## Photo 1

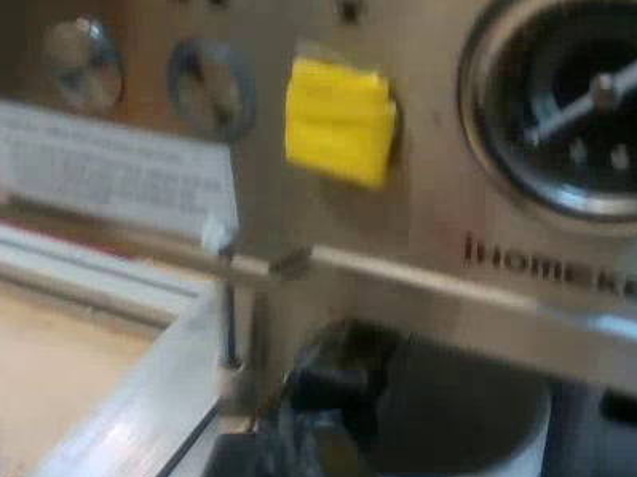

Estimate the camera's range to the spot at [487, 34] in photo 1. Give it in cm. 17.1 cm.
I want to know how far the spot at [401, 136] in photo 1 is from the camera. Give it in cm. 19.3 cm.
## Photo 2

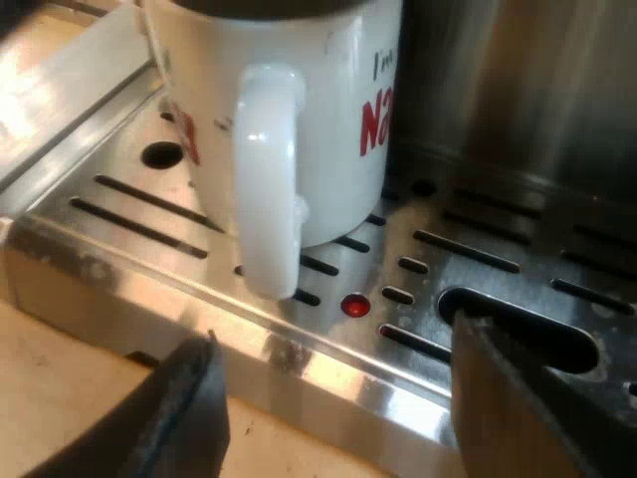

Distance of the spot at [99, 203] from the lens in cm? 24.0 cm.
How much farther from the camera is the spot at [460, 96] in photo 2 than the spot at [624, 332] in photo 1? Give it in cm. 5.4 cm.
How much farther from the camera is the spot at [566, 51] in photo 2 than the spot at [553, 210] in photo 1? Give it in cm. 3.0 cm.
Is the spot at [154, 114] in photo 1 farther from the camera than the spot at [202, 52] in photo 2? Yep.
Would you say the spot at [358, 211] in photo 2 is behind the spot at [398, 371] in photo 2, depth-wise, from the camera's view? Yep.
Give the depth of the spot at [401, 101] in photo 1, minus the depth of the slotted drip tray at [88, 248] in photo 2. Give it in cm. -3.7 cm.
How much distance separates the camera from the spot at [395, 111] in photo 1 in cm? 18.9 cm.
